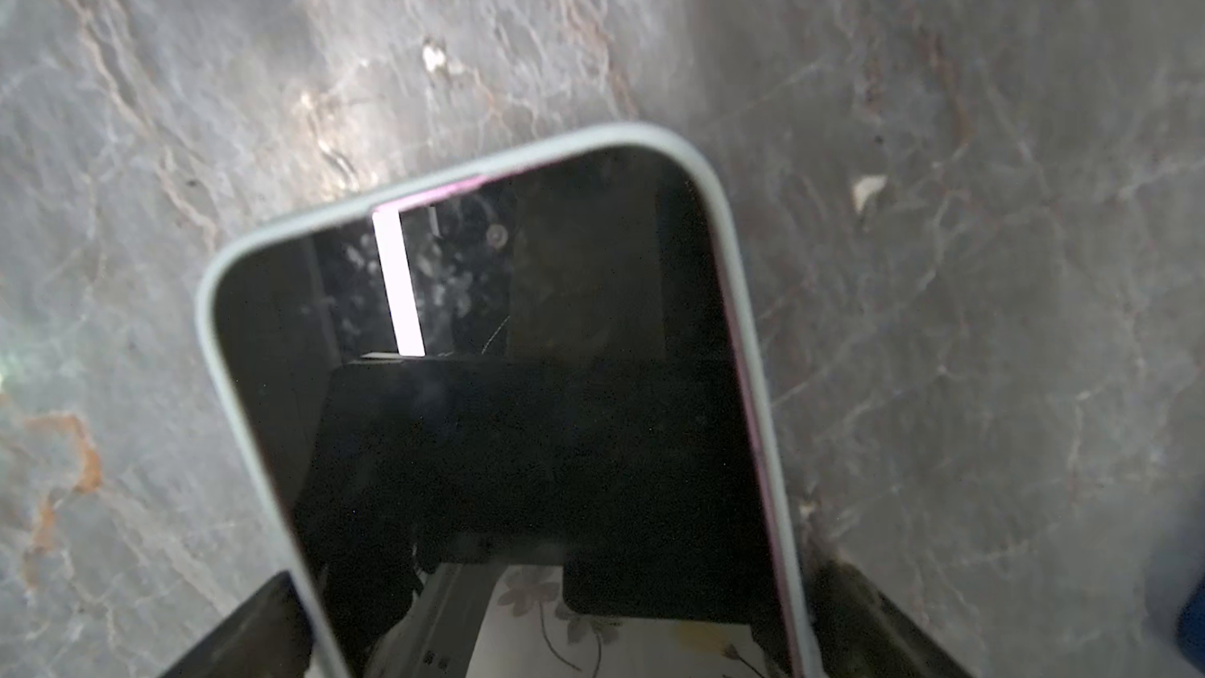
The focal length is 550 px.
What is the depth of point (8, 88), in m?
0.079
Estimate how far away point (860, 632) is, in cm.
8.4
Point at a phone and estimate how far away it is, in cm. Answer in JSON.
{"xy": [478, 342], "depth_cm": 8.7}
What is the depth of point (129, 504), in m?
0.094
